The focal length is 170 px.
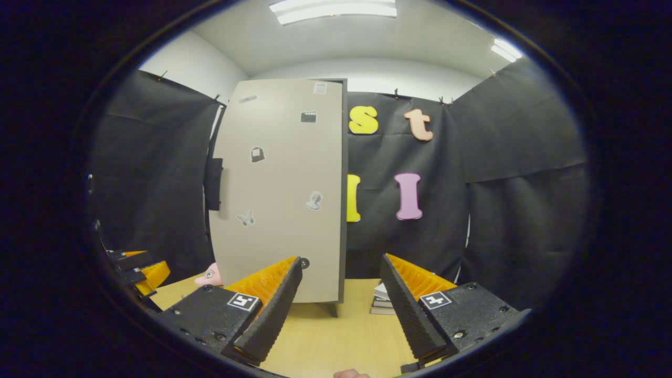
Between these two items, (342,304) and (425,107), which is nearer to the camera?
(342,304)

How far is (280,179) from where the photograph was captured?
411 millimetres

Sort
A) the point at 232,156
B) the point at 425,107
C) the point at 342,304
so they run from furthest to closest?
1. the point at 425,107
2. the point at 342,304
3. the point at 232,156

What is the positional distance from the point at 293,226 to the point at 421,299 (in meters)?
0.381

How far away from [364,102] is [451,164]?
746mm

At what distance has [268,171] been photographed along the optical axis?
405 millimetres

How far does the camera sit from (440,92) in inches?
37.89

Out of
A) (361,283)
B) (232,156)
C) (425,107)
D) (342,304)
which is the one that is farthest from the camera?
(425,107)

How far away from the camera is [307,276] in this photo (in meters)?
0.410

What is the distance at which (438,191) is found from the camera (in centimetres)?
87.1

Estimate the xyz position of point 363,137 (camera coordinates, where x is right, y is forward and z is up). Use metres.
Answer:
(0.158, 0.971, 0.387)

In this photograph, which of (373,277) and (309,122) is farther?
(373,277)

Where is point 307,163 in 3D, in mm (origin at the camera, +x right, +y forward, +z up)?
(-78, 427, 88)

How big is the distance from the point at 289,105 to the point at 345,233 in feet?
1.477

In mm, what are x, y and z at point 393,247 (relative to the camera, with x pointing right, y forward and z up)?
(323, 889, -360)

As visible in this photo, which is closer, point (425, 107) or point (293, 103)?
point (293, 103)

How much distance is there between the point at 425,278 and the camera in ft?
0.304

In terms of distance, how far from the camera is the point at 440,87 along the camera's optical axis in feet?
3.170

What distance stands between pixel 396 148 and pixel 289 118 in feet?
2.337

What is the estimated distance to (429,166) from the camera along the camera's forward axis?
2.907ft

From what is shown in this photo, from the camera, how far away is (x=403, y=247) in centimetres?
88.5

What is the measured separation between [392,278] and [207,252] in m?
1.267

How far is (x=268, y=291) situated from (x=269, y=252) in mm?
351
